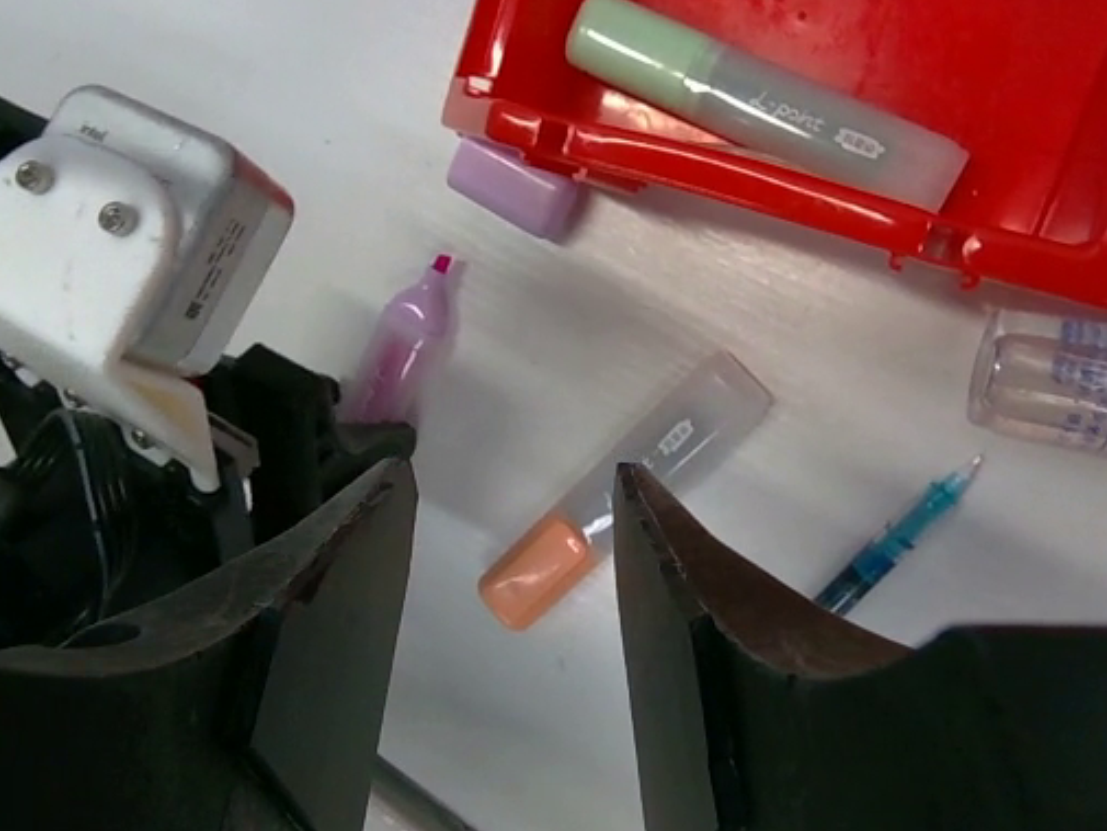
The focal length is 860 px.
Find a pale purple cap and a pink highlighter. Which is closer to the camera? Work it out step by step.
Pale purple cap: pixel (531, 198), depth ≈ 26.7 cm
Pink highlighter: pixel (415, 329), depth ≈ 30.1 cm
Compare the depths: 26.7 < 30.1
Closer: pale purple cap
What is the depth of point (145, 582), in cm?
19.5
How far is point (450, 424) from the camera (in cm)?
30.3
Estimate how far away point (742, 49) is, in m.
0.246
